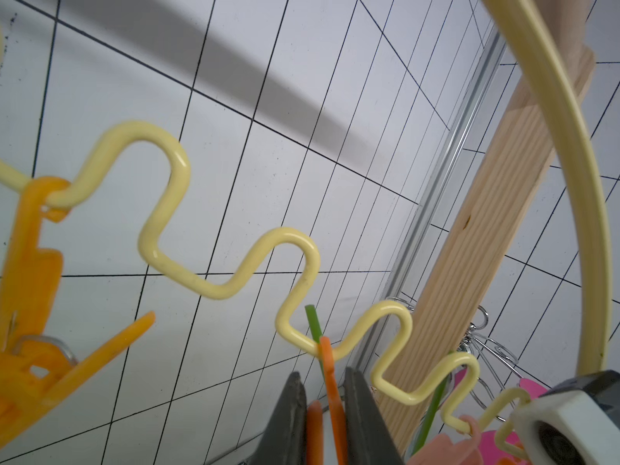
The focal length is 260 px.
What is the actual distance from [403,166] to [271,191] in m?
0.28

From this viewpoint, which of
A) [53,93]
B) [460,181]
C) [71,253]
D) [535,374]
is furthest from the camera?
[460,181]

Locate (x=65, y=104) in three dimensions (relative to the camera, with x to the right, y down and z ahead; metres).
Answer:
(-0.155, -0.077, 0.173)

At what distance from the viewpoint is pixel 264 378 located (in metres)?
0.43

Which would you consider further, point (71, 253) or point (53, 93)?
point (71, 253)

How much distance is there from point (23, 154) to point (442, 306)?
1.079 feet

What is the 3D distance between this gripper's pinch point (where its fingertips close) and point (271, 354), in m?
0.36

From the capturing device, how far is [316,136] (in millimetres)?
315

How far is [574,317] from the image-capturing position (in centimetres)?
41.0

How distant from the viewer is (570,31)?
0.473 feet

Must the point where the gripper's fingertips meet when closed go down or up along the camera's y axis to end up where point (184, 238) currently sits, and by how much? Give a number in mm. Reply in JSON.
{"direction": "up", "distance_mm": 45}

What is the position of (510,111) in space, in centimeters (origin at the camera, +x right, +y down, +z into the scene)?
(17.0, -9.7, 21.6)

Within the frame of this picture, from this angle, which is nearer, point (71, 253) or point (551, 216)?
point (71, 253)

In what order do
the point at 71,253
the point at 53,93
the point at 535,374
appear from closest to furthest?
the point at 53,93 < the point at 71,253 < the point at 535,374

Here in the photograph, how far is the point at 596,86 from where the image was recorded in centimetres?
41.4

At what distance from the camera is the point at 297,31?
25.1cm

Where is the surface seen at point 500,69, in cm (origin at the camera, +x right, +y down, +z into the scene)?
(38.2, -30.6, 51.2)

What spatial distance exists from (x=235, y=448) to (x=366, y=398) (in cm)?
49.1

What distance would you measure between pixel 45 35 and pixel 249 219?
0.19 meters

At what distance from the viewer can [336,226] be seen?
40.8 cm

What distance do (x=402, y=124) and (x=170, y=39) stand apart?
0.34m

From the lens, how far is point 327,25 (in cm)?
27.0

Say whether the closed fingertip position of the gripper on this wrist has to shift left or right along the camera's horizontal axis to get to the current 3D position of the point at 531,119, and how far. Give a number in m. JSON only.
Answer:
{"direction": "right", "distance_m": 0.176}

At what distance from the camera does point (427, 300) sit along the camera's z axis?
0.25 m

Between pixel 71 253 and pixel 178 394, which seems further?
pixel 178 394

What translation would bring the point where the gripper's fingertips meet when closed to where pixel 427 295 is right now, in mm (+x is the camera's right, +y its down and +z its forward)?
(110, 6, 154)

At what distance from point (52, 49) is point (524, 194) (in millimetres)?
337
